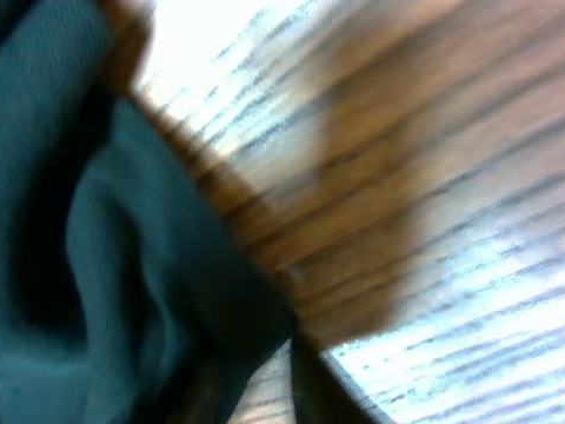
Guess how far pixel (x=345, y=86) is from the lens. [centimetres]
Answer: Approximately 7.3 centimetres
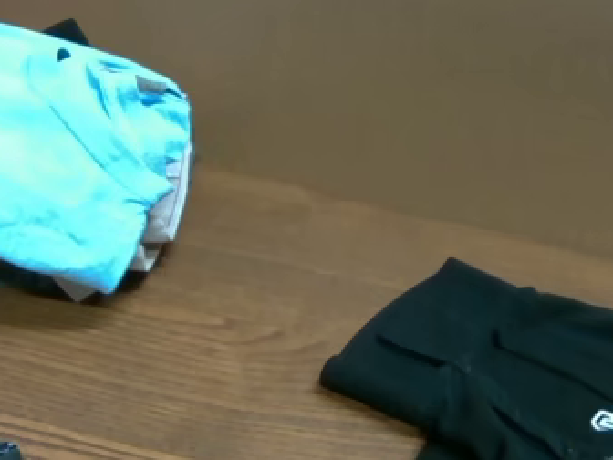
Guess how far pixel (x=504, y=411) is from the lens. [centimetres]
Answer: Approximately 34.7 centimetres
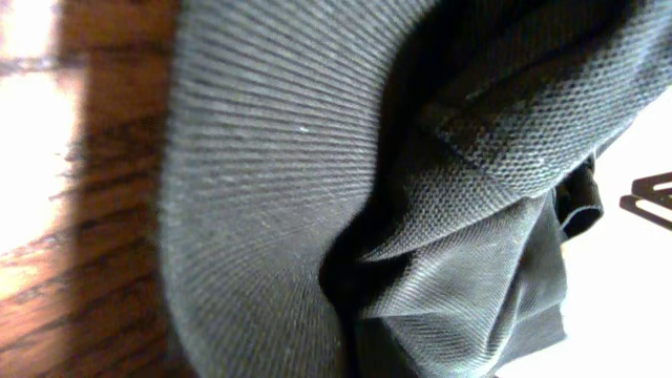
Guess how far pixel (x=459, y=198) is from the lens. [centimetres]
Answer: Approximately 7.4 centimetres
